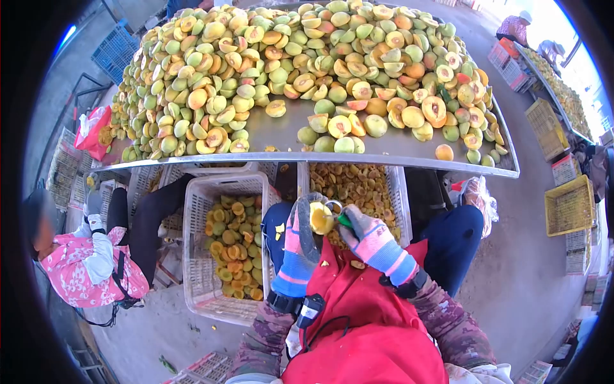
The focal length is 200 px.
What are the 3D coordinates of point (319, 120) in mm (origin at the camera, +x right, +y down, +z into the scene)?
(-9, -185, 469)

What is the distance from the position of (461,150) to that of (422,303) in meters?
0.498

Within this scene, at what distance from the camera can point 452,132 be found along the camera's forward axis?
488 millimetres

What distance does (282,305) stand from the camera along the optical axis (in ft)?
0.934

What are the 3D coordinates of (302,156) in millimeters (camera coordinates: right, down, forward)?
(-49, -92, 470)

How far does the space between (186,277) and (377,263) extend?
2.286 ft

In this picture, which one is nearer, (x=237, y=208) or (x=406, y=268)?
(x=406, y=268)

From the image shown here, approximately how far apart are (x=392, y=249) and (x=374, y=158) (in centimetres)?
22.9

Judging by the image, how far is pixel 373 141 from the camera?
0.521 m

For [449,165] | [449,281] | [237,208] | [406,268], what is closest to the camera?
[406,268]

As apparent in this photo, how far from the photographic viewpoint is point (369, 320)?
0.321 meters

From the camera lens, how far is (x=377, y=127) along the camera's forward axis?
19.65 inches

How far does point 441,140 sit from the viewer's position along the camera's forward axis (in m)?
0.513

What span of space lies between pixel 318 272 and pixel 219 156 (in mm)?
402

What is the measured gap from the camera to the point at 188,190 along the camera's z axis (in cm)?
65.5

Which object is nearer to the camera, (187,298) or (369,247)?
(369,247)

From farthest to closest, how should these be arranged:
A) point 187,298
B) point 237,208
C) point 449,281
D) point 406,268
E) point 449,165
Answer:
point 237,208 → point 187,298 → point 449,165 → point 449,281 → point 406,268

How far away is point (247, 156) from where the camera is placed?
0.470 metres

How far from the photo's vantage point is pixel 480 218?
0.371 metres

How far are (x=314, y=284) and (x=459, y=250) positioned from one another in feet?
1.150

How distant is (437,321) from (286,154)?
1.619ft

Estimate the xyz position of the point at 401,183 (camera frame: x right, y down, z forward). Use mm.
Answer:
(263, -38, 617)

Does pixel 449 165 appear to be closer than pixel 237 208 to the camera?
Yes
